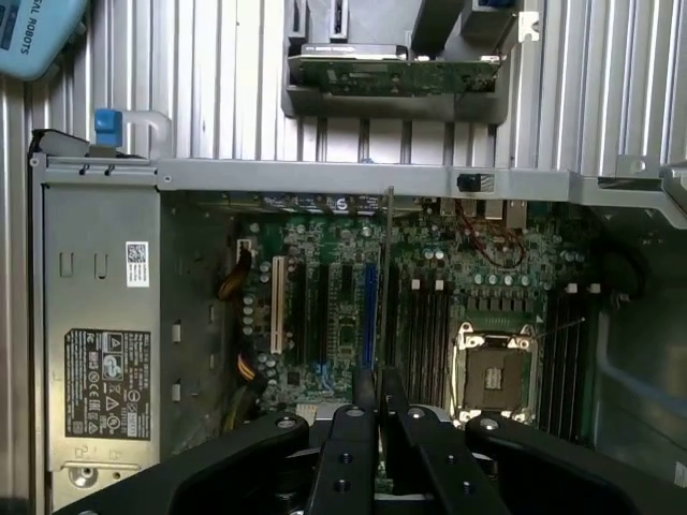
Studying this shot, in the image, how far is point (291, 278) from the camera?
15.02 inches

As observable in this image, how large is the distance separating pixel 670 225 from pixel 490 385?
20.1 cm

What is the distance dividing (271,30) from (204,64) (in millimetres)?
70

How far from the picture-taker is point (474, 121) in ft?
1.280

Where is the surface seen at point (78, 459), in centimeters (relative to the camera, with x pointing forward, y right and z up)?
(24.3, -15.4, -11.5)

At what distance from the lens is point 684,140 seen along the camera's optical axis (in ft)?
1.266

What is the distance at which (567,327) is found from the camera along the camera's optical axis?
14.89 inches

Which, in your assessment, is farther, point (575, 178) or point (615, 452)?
point (615, 452)

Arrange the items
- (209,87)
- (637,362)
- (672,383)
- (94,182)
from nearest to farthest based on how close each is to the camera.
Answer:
(94,182)
(672,383)
(637,362)
(209,87)

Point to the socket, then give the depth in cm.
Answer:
[496,370], 38.2 cm

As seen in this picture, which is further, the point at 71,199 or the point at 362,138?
the point at 362,138

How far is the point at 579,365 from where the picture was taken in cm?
38.0

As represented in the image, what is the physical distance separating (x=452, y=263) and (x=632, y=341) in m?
0.156

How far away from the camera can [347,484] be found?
78 mm

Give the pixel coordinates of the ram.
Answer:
(385, 259)

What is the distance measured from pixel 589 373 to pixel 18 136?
580 mm

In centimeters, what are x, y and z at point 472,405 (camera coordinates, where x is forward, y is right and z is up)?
(38.4, 11.9, -13.0)

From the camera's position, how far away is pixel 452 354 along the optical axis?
38.4 cm

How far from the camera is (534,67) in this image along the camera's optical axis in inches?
15.24
